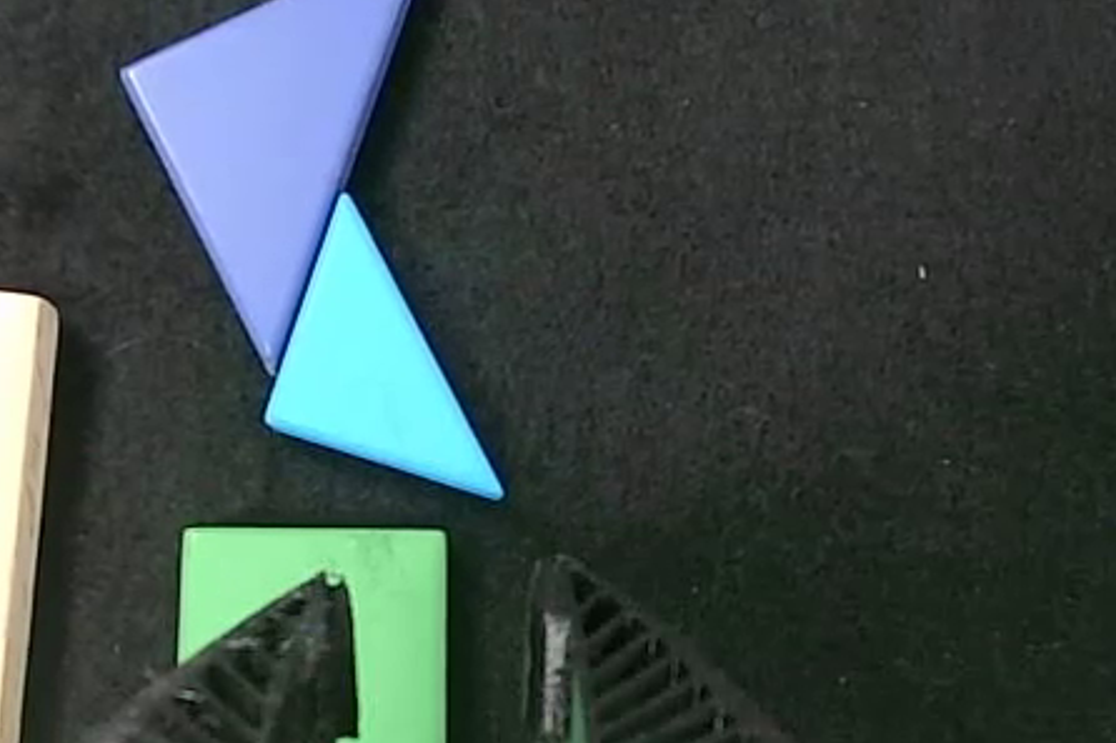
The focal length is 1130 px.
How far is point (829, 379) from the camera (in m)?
0.170
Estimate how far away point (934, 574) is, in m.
0.167
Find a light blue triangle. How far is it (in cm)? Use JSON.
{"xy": [371, 376], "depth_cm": 15.9}
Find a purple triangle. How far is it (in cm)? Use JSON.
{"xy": [273, 118], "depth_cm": 16.2}
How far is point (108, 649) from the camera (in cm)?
16.0
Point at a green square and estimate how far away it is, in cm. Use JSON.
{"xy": [399, 656], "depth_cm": 15.4}
